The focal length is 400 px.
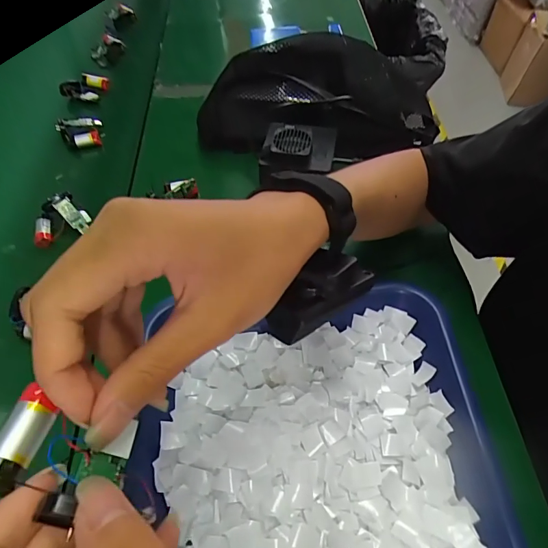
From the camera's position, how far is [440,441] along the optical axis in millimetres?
286

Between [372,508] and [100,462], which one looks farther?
[372,508]

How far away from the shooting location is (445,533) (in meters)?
0.259

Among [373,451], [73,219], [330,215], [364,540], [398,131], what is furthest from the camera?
[398,131]

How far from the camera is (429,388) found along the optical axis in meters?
0.314

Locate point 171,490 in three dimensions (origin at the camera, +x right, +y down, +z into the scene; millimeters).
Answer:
(-71, 150, 280)

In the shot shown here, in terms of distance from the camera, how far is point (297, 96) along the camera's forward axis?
0.461m

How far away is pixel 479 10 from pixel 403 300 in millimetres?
2640

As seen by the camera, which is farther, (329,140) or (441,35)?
(441,35)

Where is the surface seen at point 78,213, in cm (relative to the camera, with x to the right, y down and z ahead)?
(-20.6, -6.4, 42.5)

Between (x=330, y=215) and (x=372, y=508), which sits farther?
(x=372, y=508)

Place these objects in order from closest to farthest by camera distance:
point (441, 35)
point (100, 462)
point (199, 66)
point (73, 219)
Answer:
point (100, 462) < point (73, 219) < point (199, 66) < point (441, 35)

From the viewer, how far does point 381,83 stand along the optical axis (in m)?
0.542

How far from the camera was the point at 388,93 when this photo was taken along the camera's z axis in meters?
0.548

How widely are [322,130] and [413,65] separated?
706 mm

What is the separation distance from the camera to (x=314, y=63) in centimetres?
48.8

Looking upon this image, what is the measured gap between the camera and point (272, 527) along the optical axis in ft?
0.868

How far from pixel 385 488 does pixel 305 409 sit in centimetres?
7.5

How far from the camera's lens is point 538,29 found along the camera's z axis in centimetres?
181.9

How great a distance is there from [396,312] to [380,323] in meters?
0.017

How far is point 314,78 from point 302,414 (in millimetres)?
411

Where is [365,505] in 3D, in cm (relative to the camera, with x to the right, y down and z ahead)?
(6.2, 15.6, 27.2)

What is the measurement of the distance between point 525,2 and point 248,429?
2.630 metres
